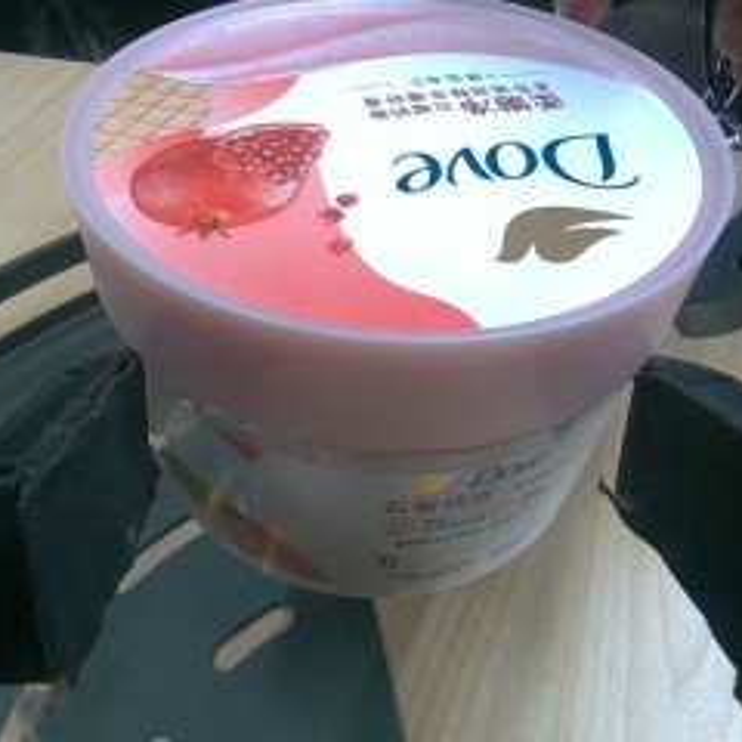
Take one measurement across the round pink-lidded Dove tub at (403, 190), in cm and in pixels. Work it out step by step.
True size ~ 6.7 cm
Edge pixels: (103, 298), (681, 298)
Apparent size = 681 - 103 = 578 px
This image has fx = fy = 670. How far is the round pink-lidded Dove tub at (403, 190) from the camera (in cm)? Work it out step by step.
Depth = focal length * true size / apparent size = 670 * 6.7 / 578 = 7.8 cm
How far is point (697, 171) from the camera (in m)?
0.08
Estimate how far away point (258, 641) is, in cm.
18.7
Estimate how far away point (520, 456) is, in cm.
8.0
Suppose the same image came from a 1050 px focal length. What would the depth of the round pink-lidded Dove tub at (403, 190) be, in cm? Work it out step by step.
Depth = focal length * true size / apparent size = 1050 * 6.7 / 578 = 12.2 cm
